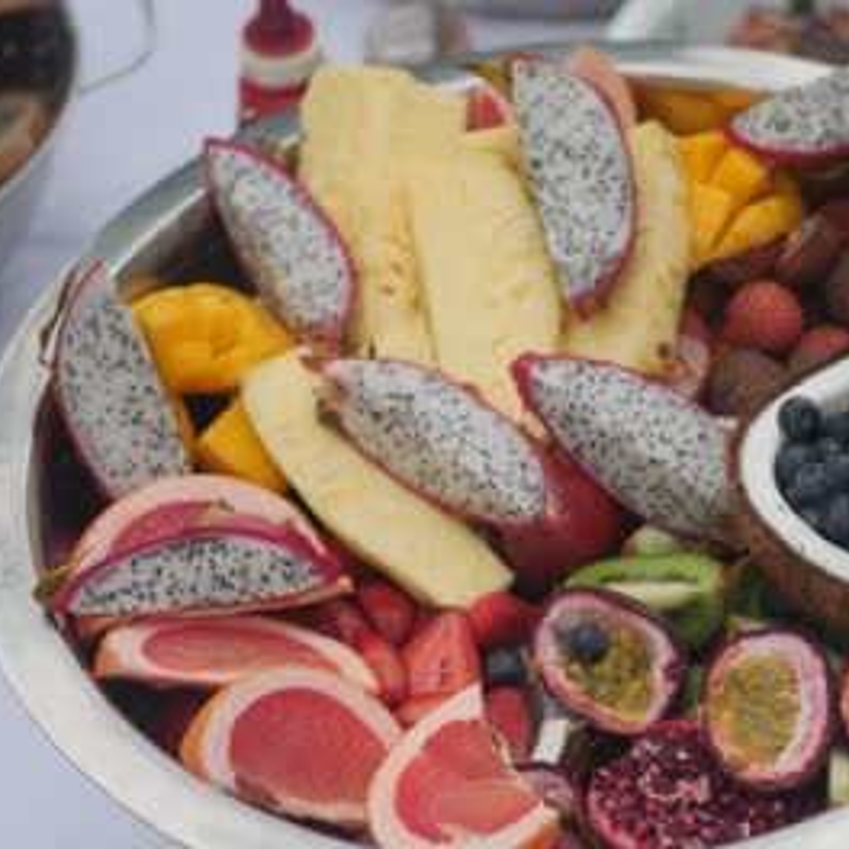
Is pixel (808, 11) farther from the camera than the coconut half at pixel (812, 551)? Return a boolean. True
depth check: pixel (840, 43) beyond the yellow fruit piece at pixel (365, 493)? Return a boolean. True
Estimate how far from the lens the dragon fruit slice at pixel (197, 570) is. That's 874 millimetres.
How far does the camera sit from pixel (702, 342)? 999 millimetres from the camera.
